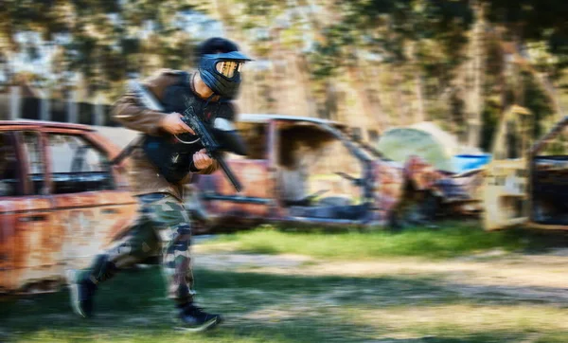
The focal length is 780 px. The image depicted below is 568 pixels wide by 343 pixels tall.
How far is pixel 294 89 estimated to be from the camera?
20953mm

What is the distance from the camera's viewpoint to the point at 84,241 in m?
5.61

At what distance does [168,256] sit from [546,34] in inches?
396

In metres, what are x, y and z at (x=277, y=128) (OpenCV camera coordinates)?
(-0.08, -0.56, 10.20)

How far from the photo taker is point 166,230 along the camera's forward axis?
455 cm

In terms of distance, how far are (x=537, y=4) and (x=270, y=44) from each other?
7.54 metres

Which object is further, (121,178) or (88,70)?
(88,70)

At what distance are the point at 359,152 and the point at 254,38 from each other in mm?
9102

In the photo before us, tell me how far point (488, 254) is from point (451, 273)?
1.41 m

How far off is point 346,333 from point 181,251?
43.7 inches

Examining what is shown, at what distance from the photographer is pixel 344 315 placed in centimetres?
520

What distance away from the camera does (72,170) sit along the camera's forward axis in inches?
247

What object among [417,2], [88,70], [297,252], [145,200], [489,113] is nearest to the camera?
[145,200]

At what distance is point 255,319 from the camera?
5090 mm

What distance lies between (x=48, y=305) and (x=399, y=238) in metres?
4.45

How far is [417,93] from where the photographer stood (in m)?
19.8

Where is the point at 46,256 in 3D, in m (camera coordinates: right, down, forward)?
(-1.62, 0.58, 5.34)

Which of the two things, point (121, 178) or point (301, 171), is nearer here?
point (121, 178)

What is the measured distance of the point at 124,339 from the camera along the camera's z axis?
4469 mm

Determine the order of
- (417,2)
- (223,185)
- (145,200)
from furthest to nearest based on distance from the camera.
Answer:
(417,2) > (223,185) > (145,200)

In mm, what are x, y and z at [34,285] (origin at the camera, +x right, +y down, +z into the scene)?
(-1688, 772, 5289)

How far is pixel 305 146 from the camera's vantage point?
11.3 metres

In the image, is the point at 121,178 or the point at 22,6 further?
the point at 22,6
